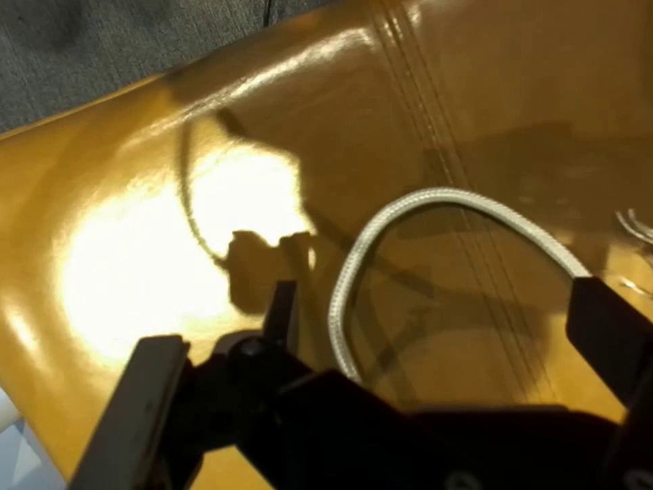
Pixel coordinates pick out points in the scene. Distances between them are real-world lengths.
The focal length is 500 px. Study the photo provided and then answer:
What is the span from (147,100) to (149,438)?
6.60 inches

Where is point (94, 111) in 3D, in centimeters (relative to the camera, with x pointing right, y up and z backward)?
(-10.1, 5.8, -22.1)

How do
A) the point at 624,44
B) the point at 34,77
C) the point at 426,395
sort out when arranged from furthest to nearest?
the point at 34,77 > the point at 426,395 > the point at 624,44

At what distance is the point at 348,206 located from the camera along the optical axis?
0.21 metres

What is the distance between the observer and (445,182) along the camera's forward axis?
0.20m

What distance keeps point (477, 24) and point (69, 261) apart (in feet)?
0.64

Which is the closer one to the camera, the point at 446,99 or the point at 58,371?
the point at 446,99

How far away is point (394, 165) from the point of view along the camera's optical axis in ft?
0.67

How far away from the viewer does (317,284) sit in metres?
0.22

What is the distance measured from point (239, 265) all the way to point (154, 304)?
42mm

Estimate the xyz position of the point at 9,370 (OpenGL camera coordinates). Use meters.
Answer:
(-0.139, -0.055, -0.225)

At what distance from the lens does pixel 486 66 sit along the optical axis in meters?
0.19

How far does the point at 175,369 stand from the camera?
107mm

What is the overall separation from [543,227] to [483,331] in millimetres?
50

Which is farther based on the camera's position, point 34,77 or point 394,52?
point 34,77

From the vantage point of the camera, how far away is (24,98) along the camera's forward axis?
106.7 centimetres

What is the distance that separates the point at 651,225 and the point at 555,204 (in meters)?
0.04

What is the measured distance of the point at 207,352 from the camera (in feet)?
0.74

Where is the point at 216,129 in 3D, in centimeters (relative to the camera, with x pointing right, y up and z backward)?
(-4.6, 4.8, -21.0)

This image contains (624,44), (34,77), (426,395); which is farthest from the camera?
(34,77)

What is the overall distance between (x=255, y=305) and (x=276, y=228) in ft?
0.12

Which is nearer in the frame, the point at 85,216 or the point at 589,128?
the point at 589,128

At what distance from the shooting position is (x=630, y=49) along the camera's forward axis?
18.5cm
